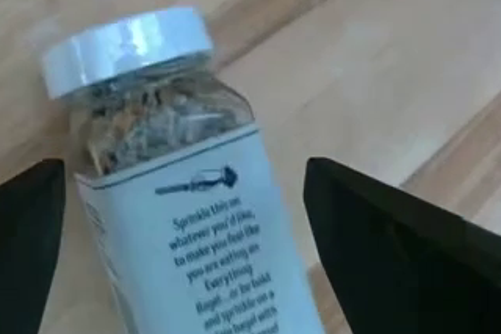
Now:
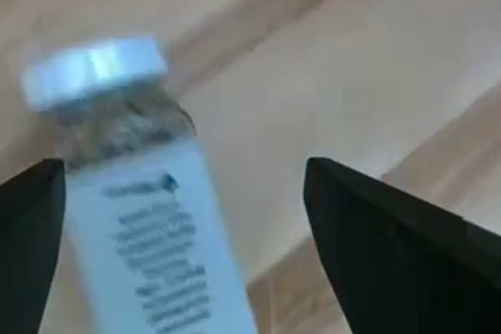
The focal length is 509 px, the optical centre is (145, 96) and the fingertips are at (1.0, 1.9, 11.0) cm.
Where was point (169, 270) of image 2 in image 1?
[232, 279]
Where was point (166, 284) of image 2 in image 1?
[229, 296]
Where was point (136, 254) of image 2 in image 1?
[195, 262]
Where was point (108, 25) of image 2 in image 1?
[134, 0]
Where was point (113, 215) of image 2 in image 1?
[167, 217]
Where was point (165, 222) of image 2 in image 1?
[225, 224]
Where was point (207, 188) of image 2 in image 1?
[270, 182]
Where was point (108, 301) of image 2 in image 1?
[165, 320]
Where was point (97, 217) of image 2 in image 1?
[149, 219]
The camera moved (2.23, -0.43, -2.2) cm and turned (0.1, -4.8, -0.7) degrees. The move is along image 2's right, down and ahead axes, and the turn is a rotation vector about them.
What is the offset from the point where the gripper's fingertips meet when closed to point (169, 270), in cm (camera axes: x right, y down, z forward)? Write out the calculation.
In image 1: (232, 279)
Lens distortion: small
With the camera's turn undone = (232, 279) rotated by (-0.1, 4.8, 0.7) degrees = (274, 285)
Disparity in x = 274 − 169 = 105 px
Pixels from centre = 274 − 145 = 129 px
Depth = (focal length × move right − pixels from centre × move ahead) ÷ disparity = (509 × 2.23 − 129 × (-2.2)) ÷ 105 = (1135.07 − (-283.8)) ÷ 105 = 1418.87 ÷ 105 = 13.5 cm
Right of the camera = (x − centre x) × depth ÷ focal length = (169 − 145) × 13.5 ÷ 509 = 0.6 cm
Down from the camera = (y − centre y) × depth ÷ focal length = (270 − 96) × 13.5 ÷ 509 = 4.6 cm
From the fingertips = (right, down, depth) − fingertips = (0.6, 4.6, 13.5) − (1.0, 1.9, 11.0) = (-0.4, 2.7, 2.5) cm
Would the fingertips close on that exact spot? no
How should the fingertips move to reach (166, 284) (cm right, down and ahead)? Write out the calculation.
In image 1: (229, 296)
Lens distortion: small
With the camera's turn undone = (229, 296) rotated by (-0.1, 4.8, 0.7) degrees = (271, 302)
Disparity in x = 271 − 166 = 105 px
Pixels from centre = 271 − 145 = 126 px
Depth = (focal length × move right − pixels from centre × move ahead) ÷ disparity = (509 × 2.23 − 126 × (-2.2)) ÷ 105 = (1135.07 − (-277.2)) ÷ 105 = 1412.27 ÷ 105 = 13.5 cm
Right of the camera = (x − centre x) × depth ÷ focal length = (166 − 145) × 13.5 ÷ 509 = 0.6 cm
Down from the camera = (y − centre y) × depth ÷ focal length = (284 − 96) × 13.5 ÷ 509 = 5.0 cm
From the fingertips = (right, down, depth) − fingertips = (0.6, 5.0, 13.5) − (1.0, 1.9, 11.0) = (-0.4, 3.1, 2.5) cm
Would the fingertips close on that exact spot? no
